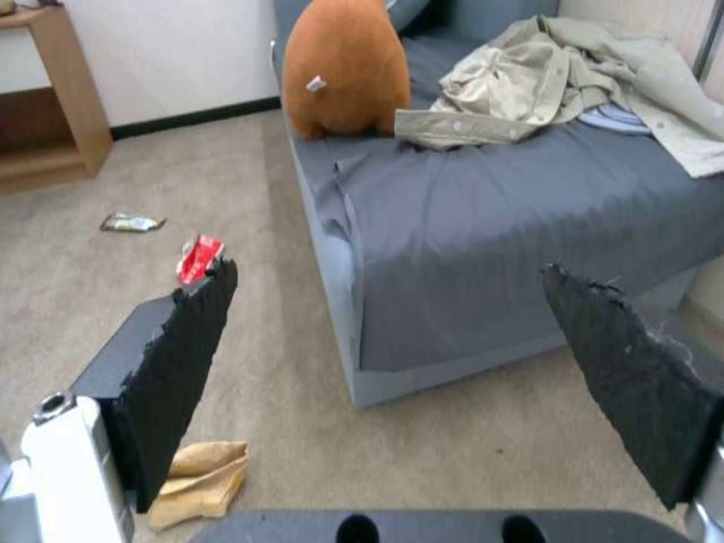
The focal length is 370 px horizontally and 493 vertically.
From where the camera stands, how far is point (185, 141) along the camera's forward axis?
1679 millimetres

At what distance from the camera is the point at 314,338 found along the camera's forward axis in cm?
87.3

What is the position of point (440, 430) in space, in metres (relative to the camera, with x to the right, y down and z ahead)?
(0.149, 0.229, 0.705)

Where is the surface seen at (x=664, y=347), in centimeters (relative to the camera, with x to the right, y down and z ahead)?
(6.5, 1.2, 7.9)

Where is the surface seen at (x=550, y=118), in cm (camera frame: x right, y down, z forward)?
(38.9, -23.9, 76.2)

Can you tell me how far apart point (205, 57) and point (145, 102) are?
1.075 ft

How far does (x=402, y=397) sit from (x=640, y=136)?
61.4 cm

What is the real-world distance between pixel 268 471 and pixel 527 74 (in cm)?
85.5

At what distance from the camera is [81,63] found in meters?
1.536

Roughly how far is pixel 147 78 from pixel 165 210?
2.309ft

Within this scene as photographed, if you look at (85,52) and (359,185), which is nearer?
(359,185)

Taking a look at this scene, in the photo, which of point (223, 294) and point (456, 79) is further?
point (456, 79)

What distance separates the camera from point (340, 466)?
26.27 inches

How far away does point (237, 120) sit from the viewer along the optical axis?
1.832 metres

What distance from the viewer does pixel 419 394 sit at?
2.489ft

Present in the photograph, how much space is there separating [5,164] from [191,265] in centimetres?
107.3

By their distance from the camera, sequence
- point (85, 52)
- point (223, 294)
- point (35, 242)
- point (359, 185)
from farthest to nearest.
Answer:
point (85, 52) > point (35, 242) > point (359, 185) > point (223, 294)

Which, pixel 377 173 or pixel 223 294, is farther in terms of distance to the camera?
pixel 377 173

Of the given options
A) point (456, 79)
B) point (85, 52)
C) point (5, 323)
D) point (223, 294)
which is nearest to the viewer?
point (223, 294)

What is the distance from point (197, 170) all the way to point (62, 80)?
0.535 meters

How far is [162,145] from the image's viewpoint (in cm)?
166.6

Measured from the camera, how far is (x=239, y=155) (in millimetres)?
1556

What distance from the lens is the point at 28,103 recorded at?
5.120ft
